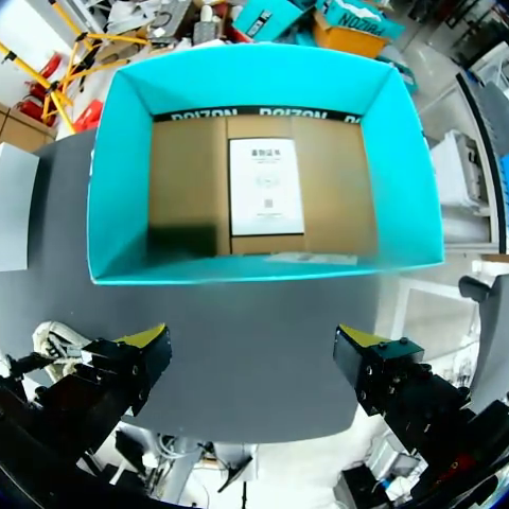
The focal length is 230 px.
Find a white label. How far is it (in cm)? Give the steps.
Pixel: (264, 186)
Edges: (230, 187), (299, 185)
Size in the image = √((299 − 230)² + (187 − 185)²) = 69 px
Physical size ≈ 11.0 cm
Depth = focal length × physical size ÷ size in the image = 230 × 11.0 ÷ 69 = 36.7 cm
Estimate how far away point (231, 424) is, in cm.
35.3
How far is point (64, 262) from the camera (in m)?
0.347
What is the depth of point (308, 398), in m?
0.353
